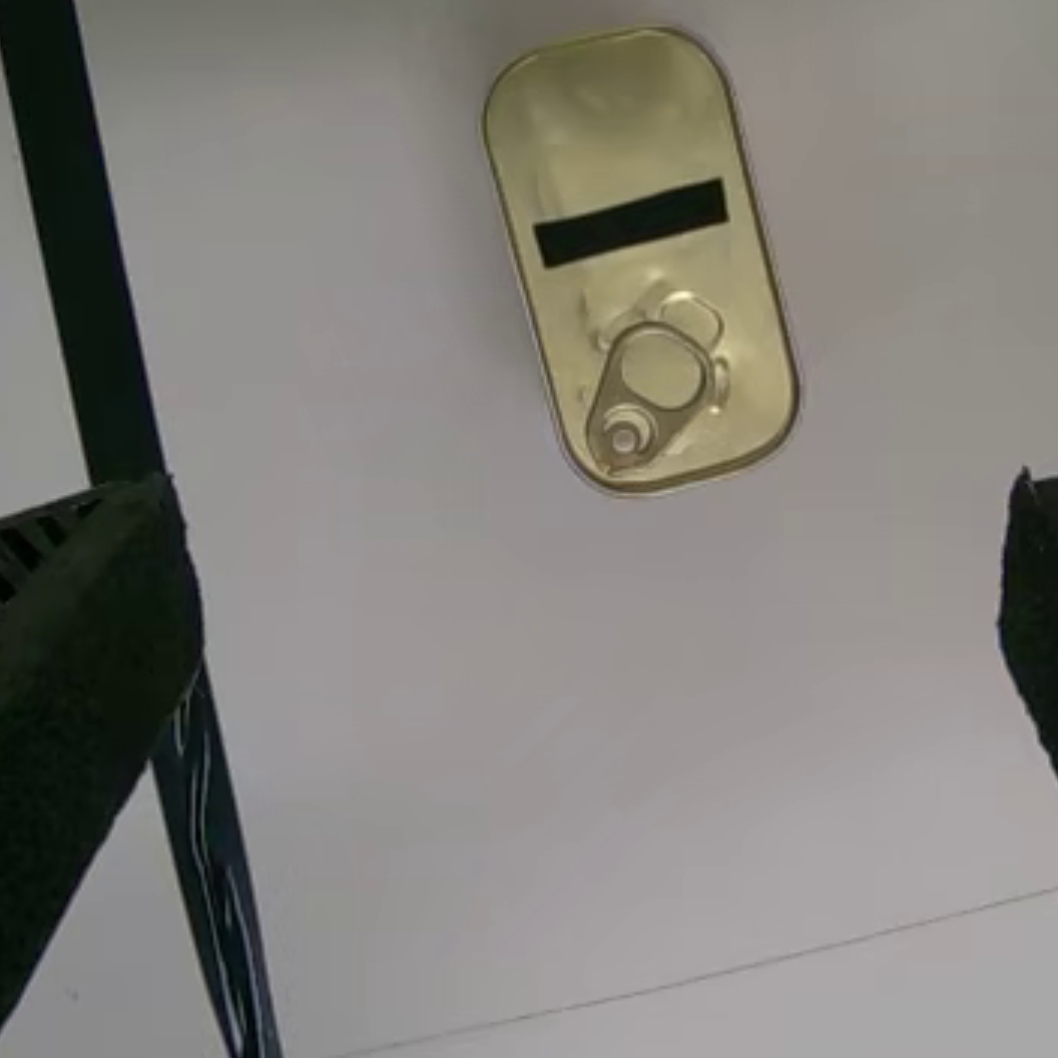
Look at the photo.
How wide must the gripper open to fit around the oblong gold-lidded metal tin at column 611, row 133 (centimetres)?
Close to 5.4 centimetres.
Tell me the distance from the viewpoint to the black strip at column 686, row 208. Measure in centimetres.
Approximately 26.2 centimetres.
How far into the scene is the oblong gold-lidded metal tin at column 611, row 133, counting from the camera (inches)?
It's about 10.2 inches away.
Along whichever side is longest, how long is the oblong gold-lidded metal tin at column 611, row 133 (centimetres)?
Probably 10.0 centimetres.
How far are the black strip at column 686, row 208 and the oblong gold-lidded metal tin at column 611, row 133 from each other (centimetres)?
2.3 centimetres or so.
